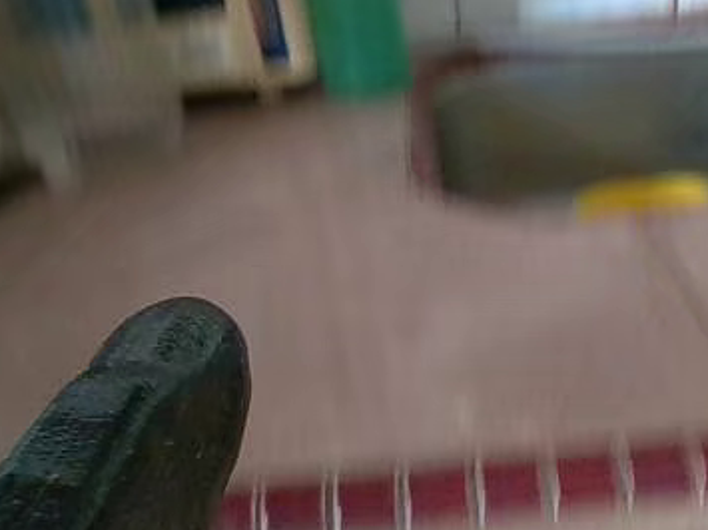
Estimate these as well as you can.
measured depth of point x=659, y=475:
202 mm.
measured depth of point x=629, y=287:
282 mm.
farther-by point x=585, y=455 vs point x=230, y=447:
116 mm.
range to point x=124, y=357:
84 mm.
